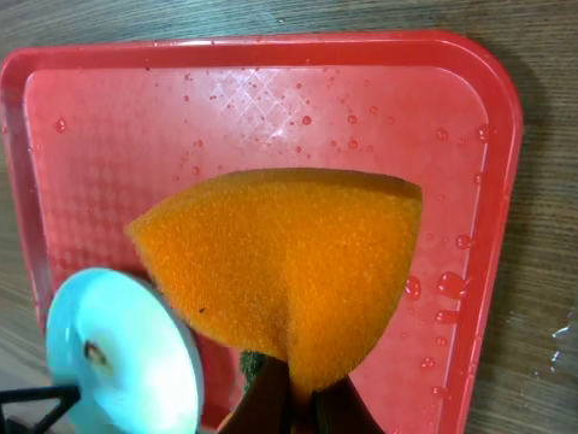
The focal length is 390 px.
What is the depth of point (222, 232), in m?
0.080
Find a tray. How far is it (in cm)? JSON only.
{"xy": [283, 110], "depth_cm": 23.8}
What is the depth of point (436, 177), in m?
0.209
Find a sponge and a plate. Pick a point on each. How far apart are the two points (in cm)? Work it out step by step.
Sponge: pixel (295, 271), depth ≈ 7.7 cm
Plate: pixel (127, 355), depth ≈ 35.8 cm
Offset across the image ≈ 19.8 cm
Depth offset = 35.8 − 7.7 = 28.1 cm
Straight-line distance = √(offset across the image² + depth offset²) = √(19.8² + 28.1²) = 34.4 cm
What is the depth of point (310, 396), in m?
0.075
